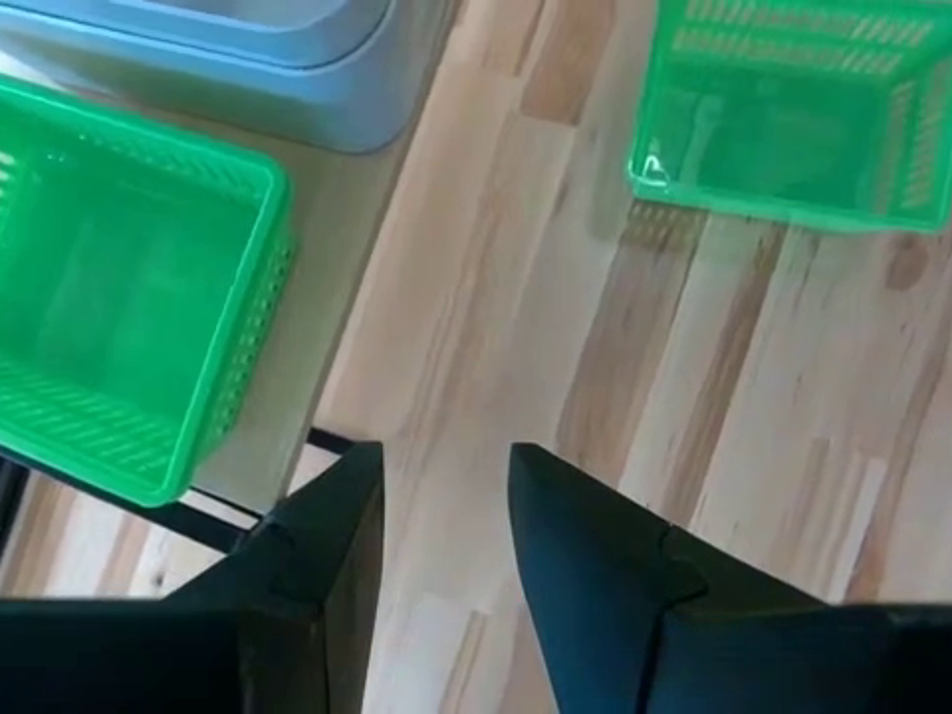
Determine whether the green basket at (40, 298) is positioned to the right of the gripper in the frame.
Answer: No
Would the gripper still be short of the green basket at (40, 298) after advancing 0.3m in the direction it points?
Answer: No
